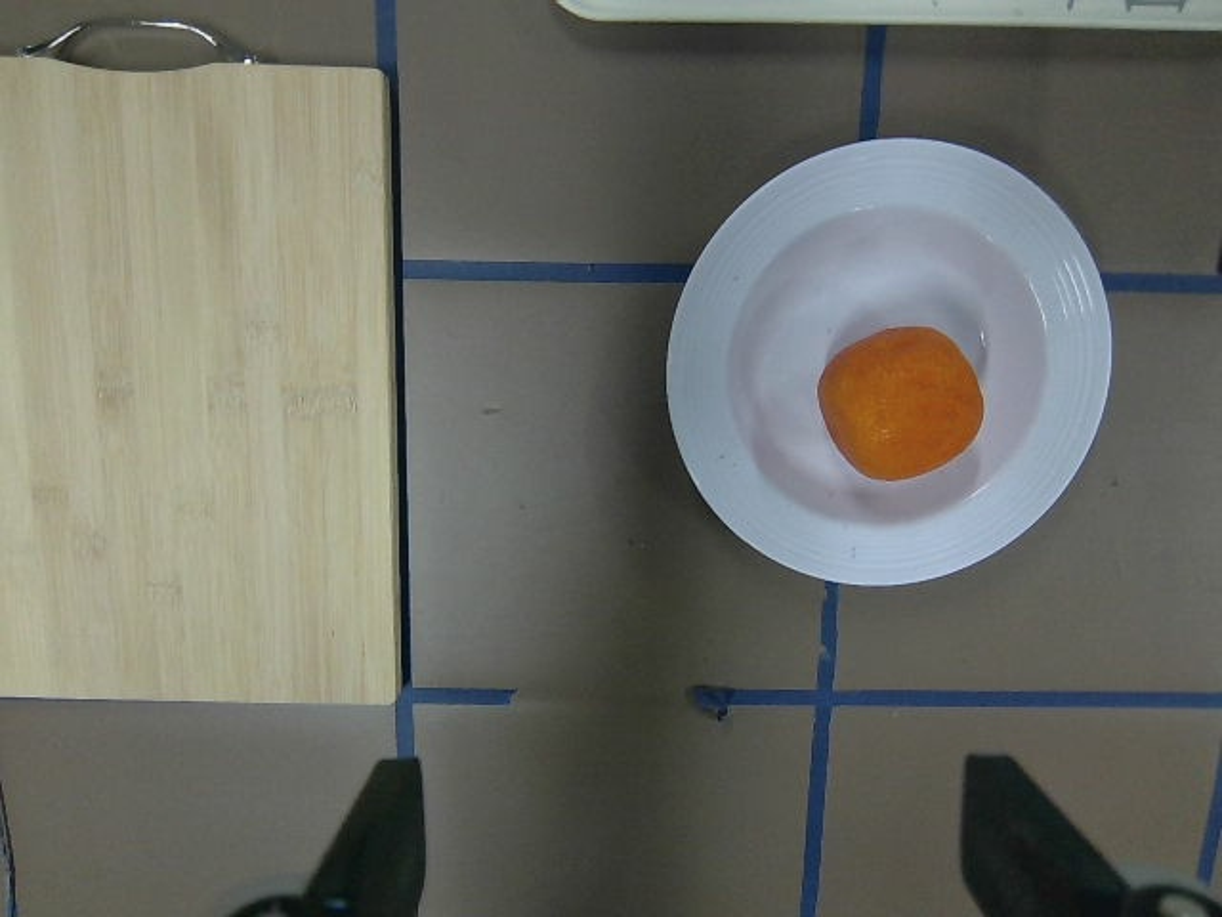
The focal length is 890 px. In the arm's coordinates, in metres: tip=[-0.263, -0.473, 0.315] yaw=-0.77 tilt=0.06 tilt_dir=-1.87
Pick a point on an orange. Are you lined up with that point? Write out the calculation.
Orange: pixel (902, 402)
Going straight down, the gripper lands at: (627, 470)
Offset right in the image ~ 0.126 m
Offset up in the image ~ 0.041 m
Image right, in the arm's axes = (cos(yaw), sin(yaw)) = (cos(-0.77), sin(-0.77)) = (0.718, -0.696)
Image up, in the arm's axes = (-sin(yaw), cos(yaw)) = (0.696, 0.718)
Move = offset right * image right + offset up * image up = 0.126 * (0.718, -0.696) + 0.041 * (0.696, 0.718) = (0.119, -0.058) m
Goal = tip + move = (-0.263, -0.473) + (0.119, -0.058) = (-0.144, -0.531) m
Length of the move = sqrt(0.119**2 + (-0.058)**2) = 0.132 m
Lined up (within 0.02 m)? 0.132 >= 0.02, so no
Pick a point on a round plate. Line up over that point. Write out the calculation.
Round plate: pixel (881, 234)
Going straight down, the gripper lands at: (627, 470)
Offset right in the image ~ 0.129 m
Offset up in the image ~ 0.121 m
Image right, in the arm's axes = (cos(yaw), sin(yaw)) = (cos(-0.77), sin(-0.77)) = (0.718, -0.696)
Image up, in the arm's axes = (-sin(yaw), cos(yaw)) = (0.696, 0.718)
Move = offset right * image right + offset up * image up = 0.129 * (0.718, -0.696) + 0.121 * (0.696, 0.718) = (0.177, -0.003) m
Goal = tip + move = (-0.263, -0.473) + (0.177, -0.003) = (-0.086, -0.476) m
Length of the move = sqrt(0.177**2 + (-0.003)**2) = 0.177 m
Lined up already (within 0.02 m)? 0.177 >= 0.02, so no
